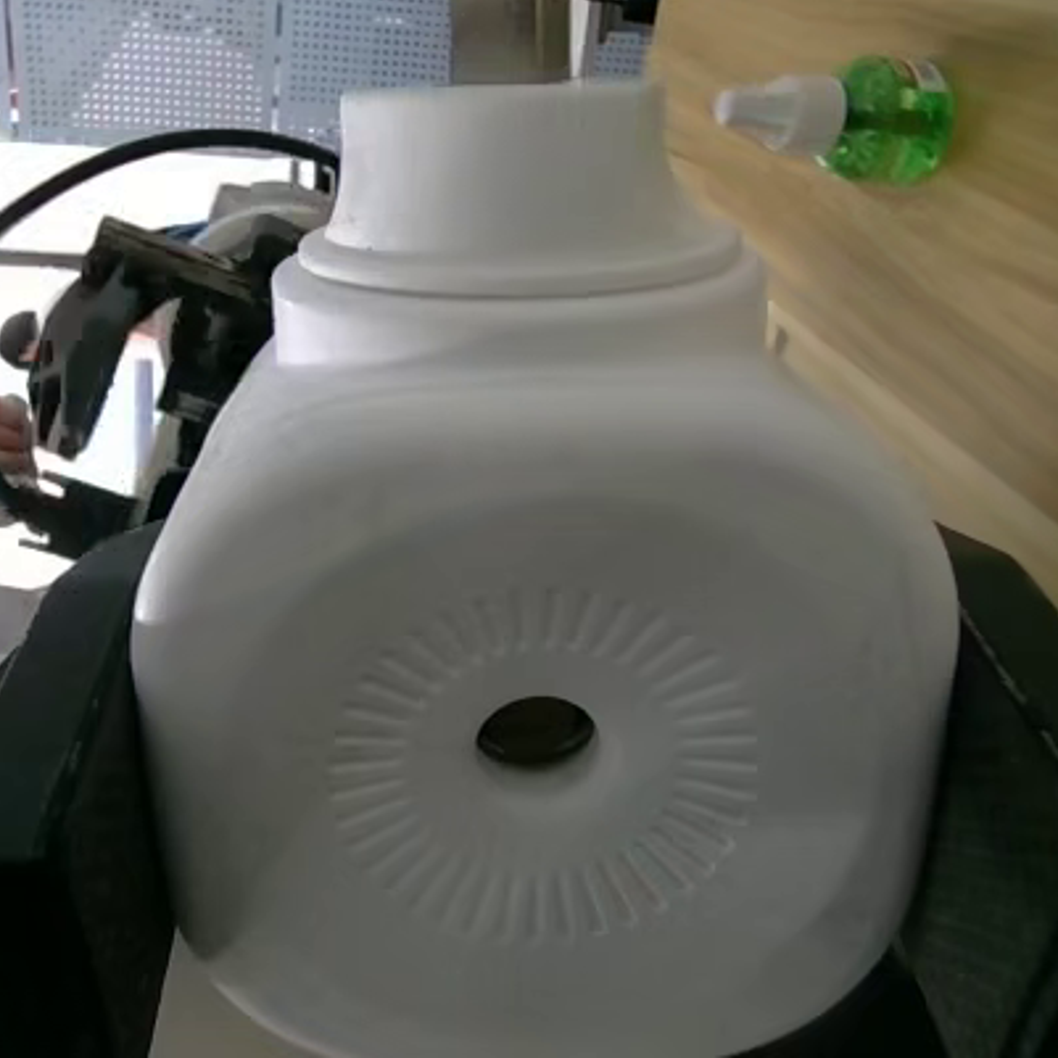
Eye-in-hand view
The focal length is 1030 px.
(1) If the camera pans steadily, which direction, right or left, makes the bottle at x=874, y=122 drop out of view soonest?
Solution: Left
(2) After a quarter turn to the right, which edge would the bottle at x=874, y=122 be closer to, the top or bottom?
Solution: Bottom
